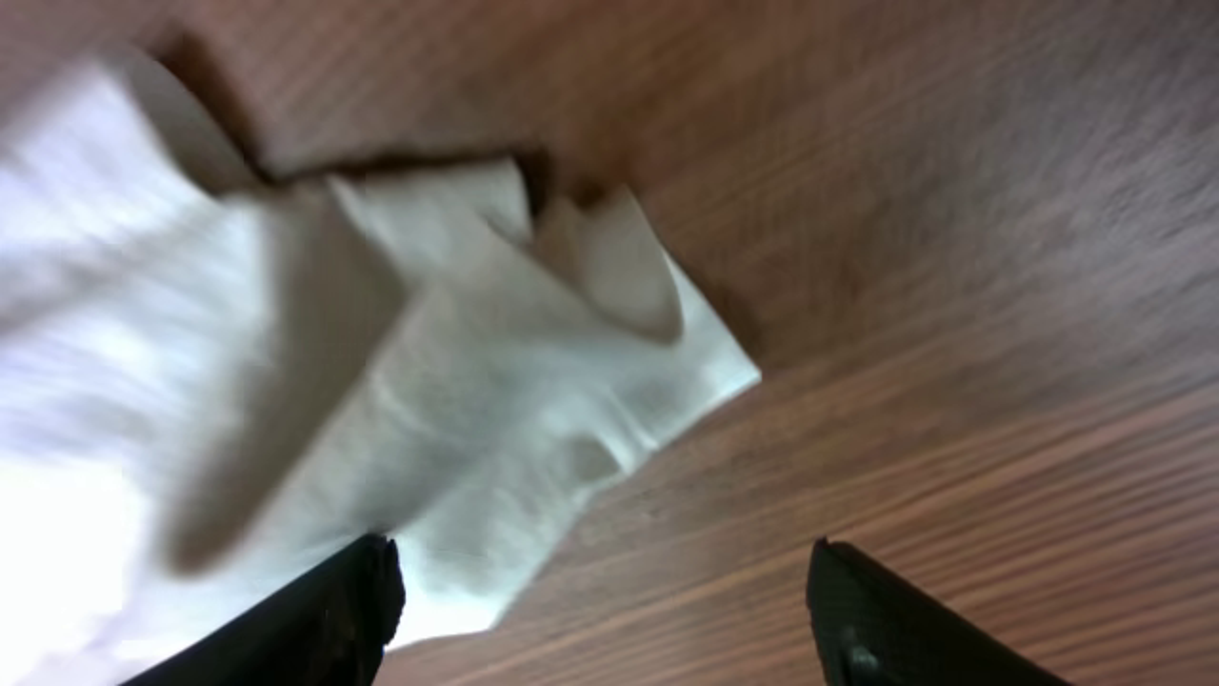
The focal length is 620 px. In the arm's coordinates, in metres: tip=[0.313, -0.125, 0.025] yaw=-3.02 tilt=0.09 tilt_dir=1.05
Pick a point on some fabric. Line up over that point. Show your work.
Fabric: at (319, 364)
Spot straight below the gripper: (614, 427)
Error right in the image ≈ -0.060 m
Error up in the image ≈ 0.011 m
Image right, in the arm's axes = (cos(yaw), sin(yaw)) = (cos(-3.02), sin(-3.02)) = (-0.993, -0.121)
Image up, in the arm's axes = (-sin(yaw), cos(yaw)) = (0.121, -0.993)
Move = error right × image right + error up × image up = -0.060 × (-0.993, -0.121) + 0.011 × (0.121, -0.993) = (0.061, -0.004) m
New position = tip + move = (0.313, -0.125) + (0.061, -0.004) = (0.374, -0.129) m
Length of the move = √(0.061² + (-0.004)²) = 0.061 m
Lined up before the move (within 0.02 m)? 0.061 ≥ 0.02, so no
